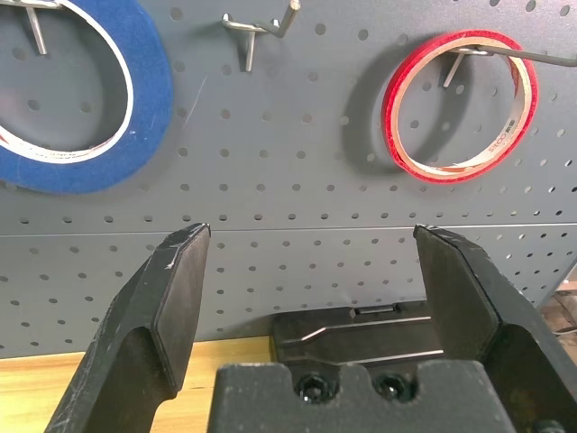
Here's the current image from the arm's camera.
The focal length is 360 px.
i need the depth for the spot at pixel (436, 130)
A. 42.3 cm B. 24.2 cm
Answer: B. 24.2 cm
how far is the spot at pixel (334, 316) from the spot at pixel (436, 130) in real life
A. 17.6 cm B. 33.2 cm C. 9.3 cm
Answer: A. 17.6 cm
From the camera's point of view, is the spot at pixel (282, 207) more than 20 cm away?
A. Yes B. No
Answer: A. Yes
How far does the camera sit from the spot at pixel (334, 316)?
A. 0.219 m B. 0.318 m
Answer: B. 0.318 m
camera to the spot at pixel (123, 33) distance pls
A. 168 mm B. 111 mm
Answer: A. 168 mm
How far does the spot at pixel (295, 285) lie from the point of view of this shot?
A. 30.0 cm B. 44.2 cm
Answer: A. 30.0 cm
